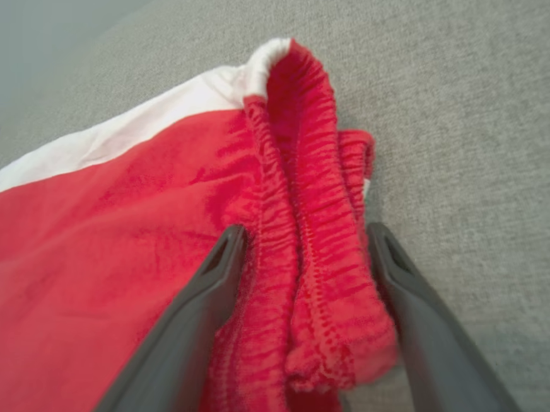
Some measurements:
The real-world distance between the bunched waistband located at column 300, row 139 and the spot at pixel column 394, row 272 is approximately 5.1 centimetres.
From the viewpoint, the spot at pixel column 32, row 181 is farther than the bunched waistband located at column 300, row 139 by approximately 7.7 centimetres.
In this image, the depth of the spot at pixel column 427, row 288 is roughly 7.3 centimetres.
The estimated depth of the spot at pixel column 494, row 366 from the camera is 6.7 centimetres.
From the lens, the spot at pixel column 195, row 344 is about 7.1 centimetres away.
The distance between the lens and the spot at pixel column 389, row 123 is 10.1 centimetres.
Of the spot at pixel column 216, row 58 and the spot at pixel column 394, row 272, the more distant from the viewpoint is the spot at pixel column 216, row 58.
